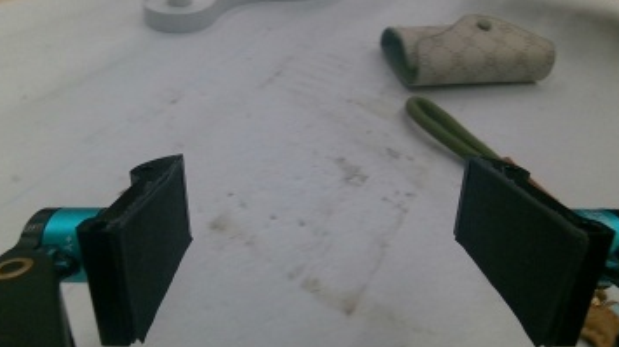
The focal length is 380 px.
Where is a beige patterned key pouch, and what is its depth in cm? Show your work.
Pixel: (478, 51)
Endpoints: (384, 53), (553, 47)
Apparent size = √((553 - 384)² + (53 - 47)²) = 169 px
Real size ≈ 11.7 cm
Distance from the camera = focal length × real size / apparent size = 380 × 11.7 / 169 = 26.3 cm
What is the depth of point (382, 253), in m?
0.174
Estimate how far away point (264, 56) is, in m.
0.283
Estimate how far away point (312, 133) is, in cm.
22.8
